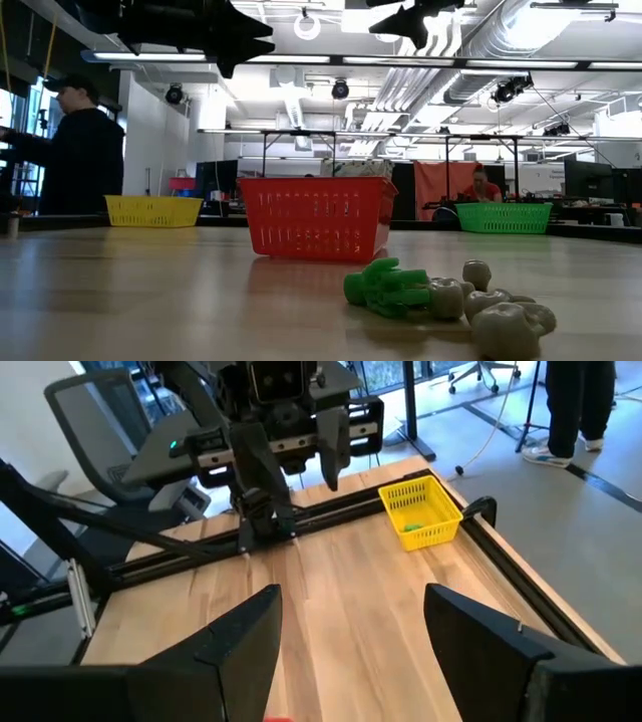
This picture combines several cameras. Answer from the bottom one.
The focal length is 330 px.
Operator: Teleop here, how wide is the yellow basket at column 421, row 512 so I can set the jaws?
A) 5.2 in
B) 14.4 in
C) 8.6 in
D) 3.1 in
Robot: A
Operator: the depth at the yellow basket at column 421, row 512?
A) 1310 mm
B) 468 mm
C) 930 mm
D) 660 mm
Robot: D
